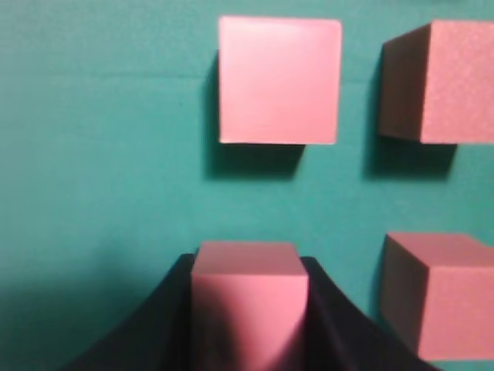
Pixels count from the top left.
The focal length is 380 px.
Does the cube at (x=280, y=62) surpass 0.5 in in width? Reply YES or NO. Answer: YES
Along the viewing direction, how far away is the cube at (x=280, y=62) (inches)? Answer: 3.9
